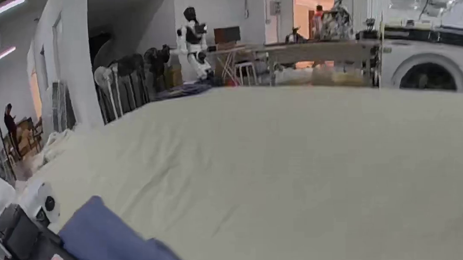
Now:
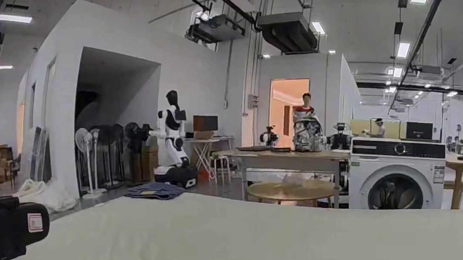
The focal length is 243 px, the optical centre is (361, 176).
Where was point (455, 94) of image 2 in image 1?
out of view
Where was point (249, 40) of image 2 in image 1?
out of view
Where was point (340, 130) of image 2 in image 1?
[370, 25]
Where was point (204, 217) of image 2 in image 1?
[233, 101]
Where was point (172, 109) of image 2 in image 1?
[191, 25]
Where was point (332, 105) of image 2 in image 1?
[360, 6]
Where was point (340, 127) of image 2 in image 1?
[369, 22]
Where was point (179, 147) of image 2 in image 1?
[203, 60]
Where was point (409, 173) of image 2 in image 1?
[442, 62]
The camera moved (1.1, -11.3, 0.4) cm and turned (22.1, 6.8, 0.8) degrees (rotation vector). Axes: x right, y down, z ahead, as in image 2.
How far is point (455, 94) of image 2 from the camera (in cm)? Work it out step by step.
Same point in image 1: out of view, so can't triangulate
Depth by eye ≈ 743.2 cm
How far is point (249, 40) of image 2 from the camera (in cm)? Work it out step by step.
Same point in image 1: out of view, so can't triangulate
Depth by eye ≈ 535.5 cm
